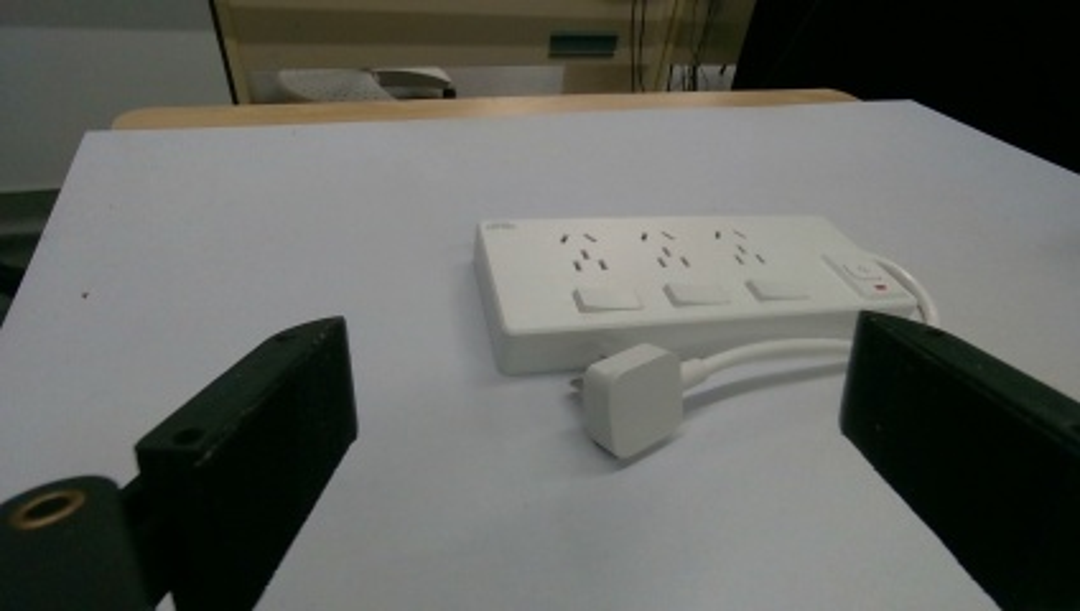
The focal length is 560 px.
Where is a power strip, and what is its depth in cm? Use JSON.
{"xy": [696, 286], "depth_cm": 25.9}
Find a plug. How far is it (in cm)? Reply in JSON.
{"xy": [632, 383], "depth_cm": 20.0}
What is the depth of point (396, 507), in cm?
18.5
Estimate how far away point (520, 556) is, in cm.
17.8
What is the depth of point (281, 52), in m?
1.311
